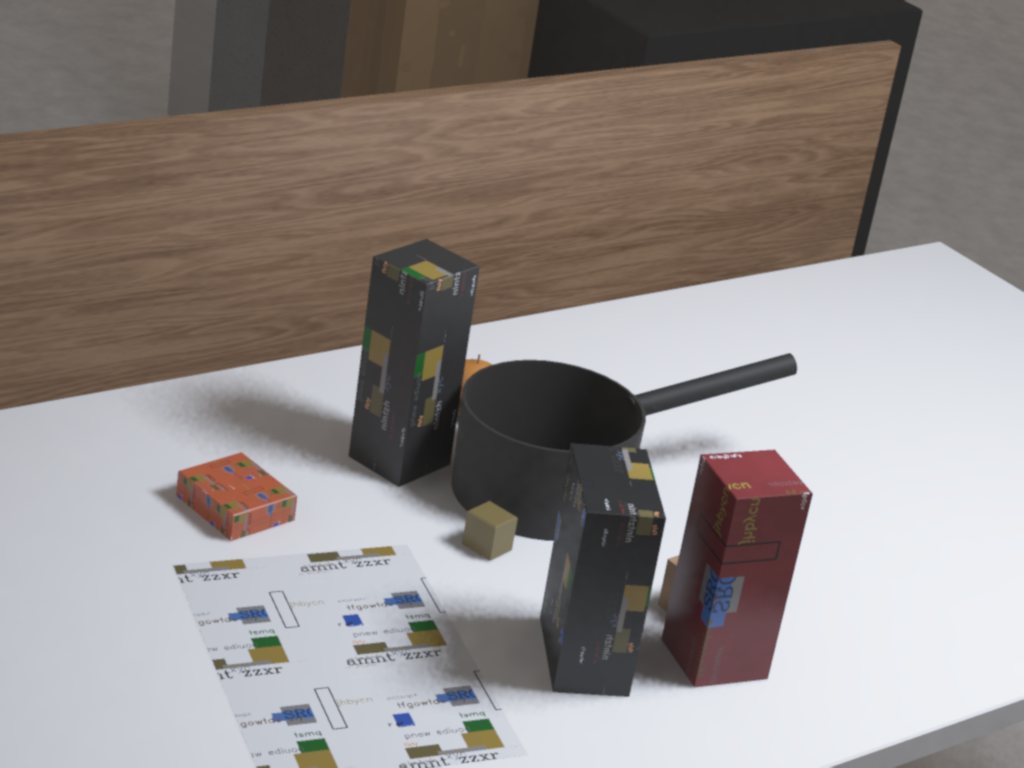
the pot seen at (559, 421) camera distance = 6.8 feet.
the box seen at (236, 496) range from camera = 6.2 feet.
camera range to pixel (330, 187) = 7.5 feet.
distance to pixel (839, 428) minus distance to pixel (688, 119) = -1.1 feet.
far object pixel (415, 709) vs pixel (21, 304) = Pixel (21, 304).
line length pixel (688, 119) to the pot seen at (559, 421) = 2.0 feet.
